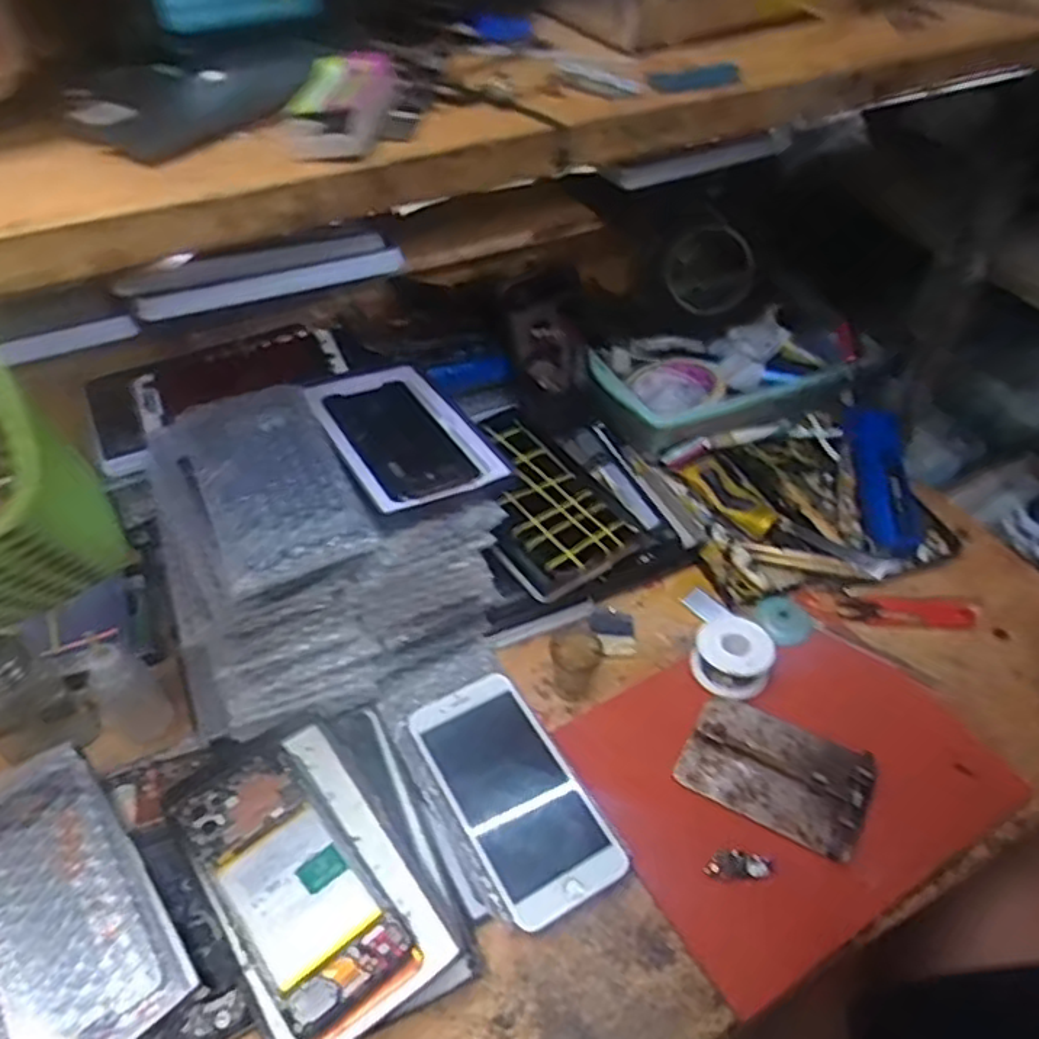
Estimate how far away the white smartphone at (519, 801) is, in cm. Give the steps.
Opposite edges: (447, 696), (582, 905)
Physical size across the view ≈ 15.9 cm
Size in pixels = √((582 − 447)² + (905 − 696)²) = 249 px
Focal length ≈ 810 px
Depth = focal length × physical size ÷ size in pixels = 810 × 15.9 ÷ 249 = 51.7 cm
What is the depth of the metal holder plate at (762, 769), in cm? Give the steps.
Opposite edges: (684, 745), (865, 821)
Physical size across the view ≈ 13.1 cm
Size in pixels = √((865 − 684)² + (821 − 745)²) = 196 px
Depth = focal length × physical size ÷ size in pixels = 810 × 13.1 ÷ 196 = 54.1 cm
